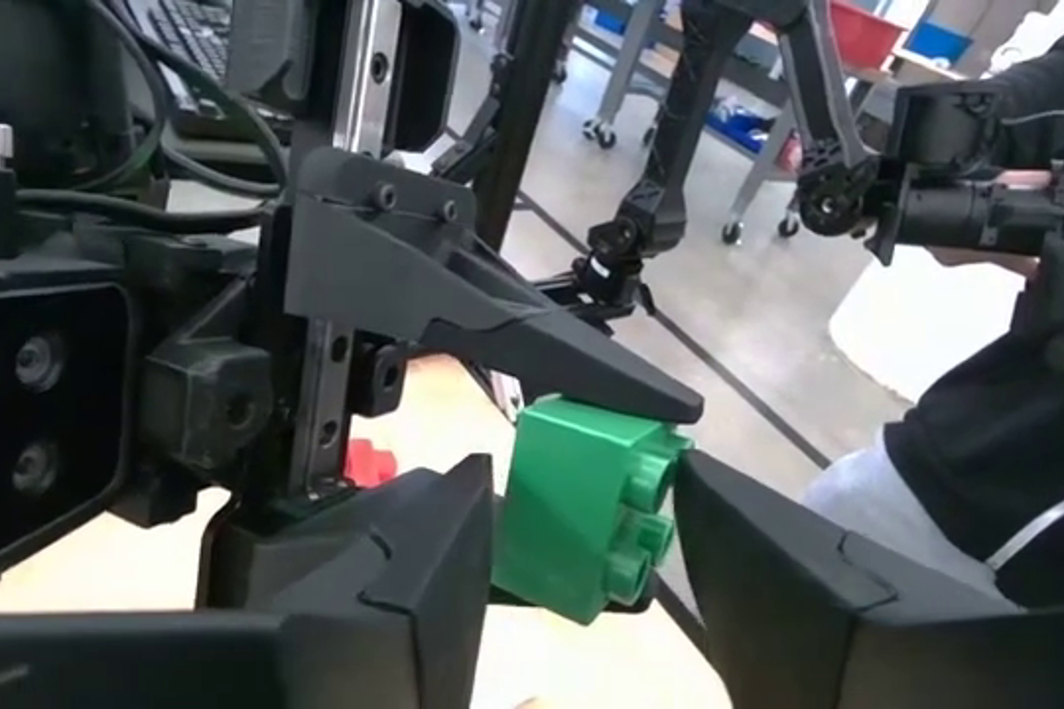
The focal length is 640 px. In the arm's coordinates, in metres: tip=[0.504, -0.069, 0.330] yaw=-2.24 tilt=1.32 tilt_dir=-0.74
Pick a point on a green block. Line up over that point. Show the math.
Green block: pixel (586, 501)
Spot straight below the gripper: (580, 472)
Error right in the image ≈ 0.000 m
Error up in the image ≈ -0.008 m
Image right, in the arm's axes = (cos(yaw), sin(yaw)) = (cos(-2.24), sin(-2.24)) = (-0.620, -0.784)
Image up, in the arm's axes = (-sin(yaw), cos(yaw)) = (0.784, -0.620)
Move = error right * image right + error up * image up = 0.000 * (-0.620, -0.784) + (-0.008) * (0.784, -0.620) = (-0.006, 0.005) m
Target = tip + move = (0.504, -0.069) + (-0.006, 0.005) = (0.498, -0.064) m
Length of the move = sqrt((-0.006)^2 + 0.005^2) = 0.008 m
Lined up to begin with (within 0.02 m)? 0.008 < 0.02, so yes
